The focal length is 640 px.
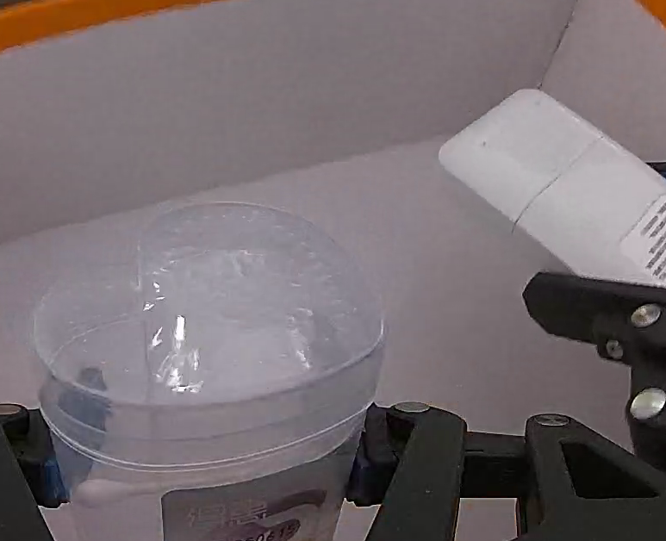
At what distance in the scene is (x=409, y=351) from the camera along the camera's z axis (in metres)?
0.223

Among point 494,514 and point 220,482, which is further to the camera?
point 494,514

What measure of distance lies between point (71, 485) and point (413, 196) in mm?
197

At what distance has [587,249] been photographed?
16.4cm

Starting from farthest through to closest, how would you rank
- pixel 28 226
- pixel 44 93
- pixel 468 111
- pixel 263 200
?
pixel 468 111
pixel 263 200
pixel 28 226
pixel 44 93

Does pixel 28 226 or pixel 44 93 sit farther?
pixel 28 226

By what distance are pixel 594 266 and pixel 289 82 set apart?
0.123 m

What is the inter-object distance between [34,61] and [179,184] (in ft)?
0.279

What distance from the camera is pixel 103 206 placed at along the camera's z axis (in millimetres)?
231

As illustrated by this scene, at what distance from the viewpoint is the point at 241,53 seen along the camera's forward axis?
201mm

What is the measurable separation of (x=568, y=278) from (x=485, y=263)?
0.286ft

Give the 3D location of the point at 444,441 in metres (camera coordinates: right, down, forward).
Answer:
(0.018, 0.026, 0.096)

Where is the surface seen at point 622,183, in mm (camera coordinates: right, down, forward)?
(85, -24, 173)

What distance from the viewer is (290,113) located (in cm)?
23.5

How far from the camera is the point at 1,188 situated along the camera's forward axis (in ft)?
0.652

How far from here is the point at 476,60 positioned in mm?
258

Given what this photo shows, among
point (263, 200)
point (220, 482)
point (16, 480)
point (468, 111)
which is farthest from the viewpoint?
point (468, 111)

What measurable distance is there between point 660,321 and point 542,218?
5.2 cm

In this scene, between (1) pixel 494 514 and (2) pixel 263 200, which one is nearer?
(1) pixel 494 514

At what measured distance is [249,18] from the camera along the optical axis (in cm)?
19.0

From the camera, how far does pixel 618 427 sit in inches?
8.58

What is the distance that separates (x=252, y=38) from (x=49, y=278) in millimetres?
112

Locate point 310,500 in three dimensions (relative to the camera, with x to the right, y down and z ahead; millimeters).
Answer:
(-3, 39, 106)
